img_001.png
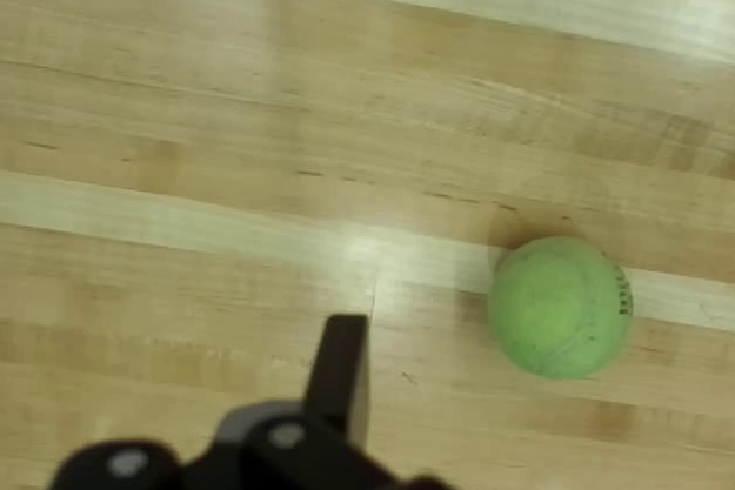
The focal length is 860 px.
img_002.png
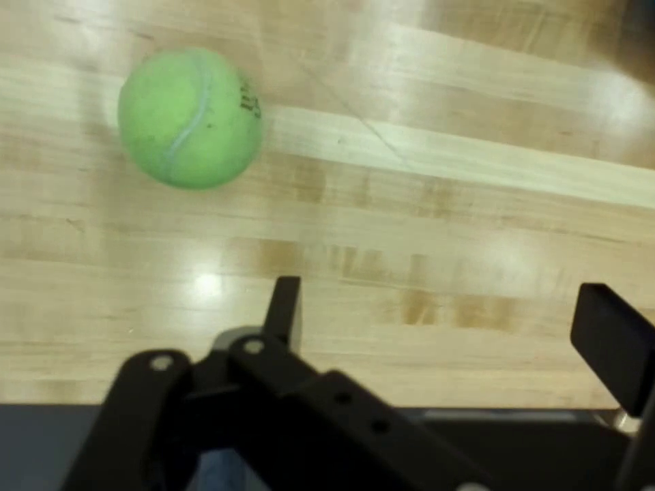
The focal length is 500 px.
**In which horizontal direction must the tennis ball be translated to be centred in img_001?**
left

